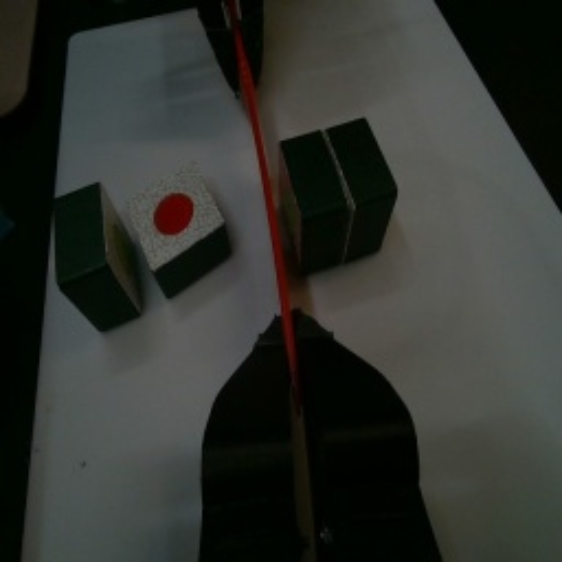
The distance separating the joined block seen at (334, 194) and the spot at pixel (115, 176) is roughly five inches.
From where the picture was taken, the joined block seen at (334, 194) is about five inches away.
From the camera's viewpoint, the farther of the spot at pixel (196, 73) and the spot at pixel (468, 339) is the spot at pixel (196, 73).
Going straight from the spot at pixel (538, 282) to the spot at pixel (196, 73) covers eight inches.
